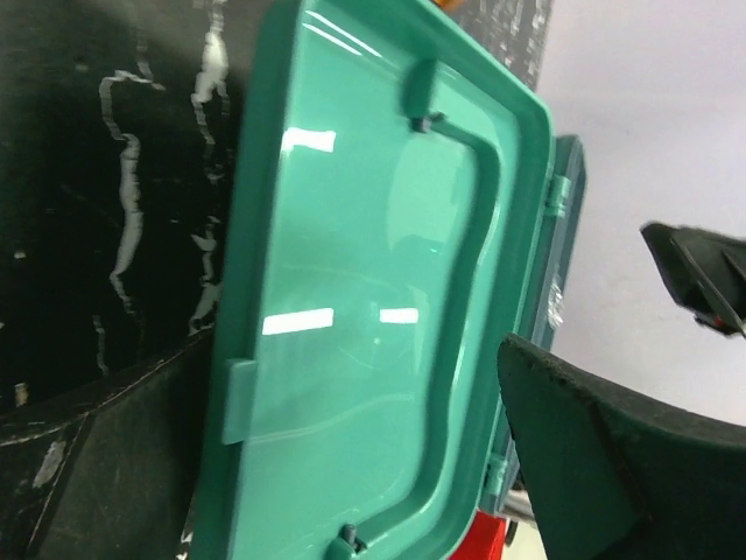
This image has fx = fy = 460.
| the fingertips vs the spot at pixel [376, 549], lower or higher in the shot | Higher. |
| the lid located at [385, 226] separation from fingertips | 5 centimetres. |
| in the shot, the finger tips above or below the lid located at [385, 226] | Below. |
